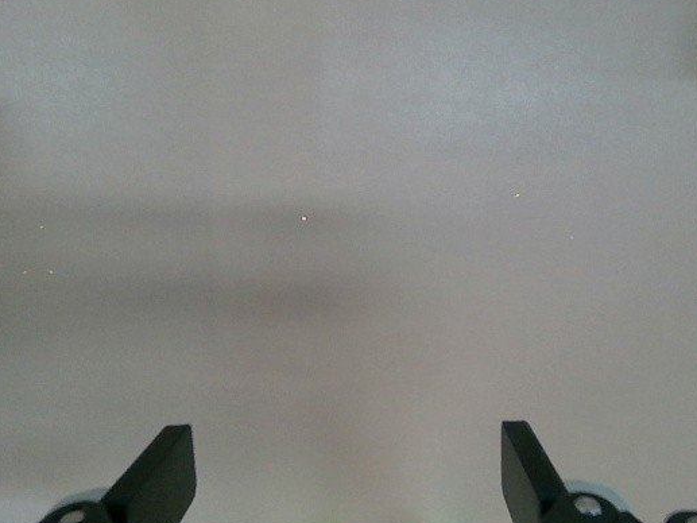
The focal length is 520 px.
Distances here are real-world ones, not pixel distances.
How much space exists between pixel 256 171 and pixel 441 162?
0.692ft

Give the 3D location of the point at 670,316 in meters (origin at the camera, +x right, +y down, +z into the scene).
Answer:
(0.386, 0.066, 0.599)

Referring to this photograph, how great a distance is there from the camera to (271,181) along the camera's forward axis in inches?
23.76

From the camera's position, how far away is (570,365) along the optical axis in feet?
2.051

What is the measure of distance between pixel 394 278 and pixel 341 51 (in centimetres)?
26.2

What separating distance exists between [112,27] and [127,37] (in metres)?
0.019

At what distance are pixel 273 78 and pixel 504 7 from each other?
0.862 ft

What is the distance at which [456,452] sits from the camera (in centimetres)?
66.6

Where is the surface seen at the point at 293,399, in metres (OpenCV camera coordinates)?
(-0.068, 0.173, 0.667)

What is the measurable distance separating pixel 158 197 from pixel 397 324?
318 mm

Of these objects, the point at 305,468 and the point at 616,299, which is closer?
the point at 616,299

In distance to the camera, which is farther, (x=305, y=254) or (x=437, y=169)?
(x=305, y=254)

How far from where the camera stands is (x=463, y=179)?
58.4cm

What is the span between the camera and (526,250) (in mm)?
596

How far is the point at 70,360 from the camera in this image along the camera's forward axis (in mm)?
680

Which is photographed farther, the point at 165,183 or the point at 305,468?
the point at 305,468

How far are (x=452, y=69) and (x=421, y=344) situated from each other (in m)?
0.322

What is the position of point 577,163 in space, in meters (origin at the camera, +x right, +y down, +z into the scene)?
(0.259, -0.110, 0.568)

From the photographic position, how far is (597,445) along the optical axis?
64.7cm

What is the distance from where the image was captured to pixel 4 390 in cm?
69.8

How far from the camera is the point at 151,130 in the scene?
1.971ft
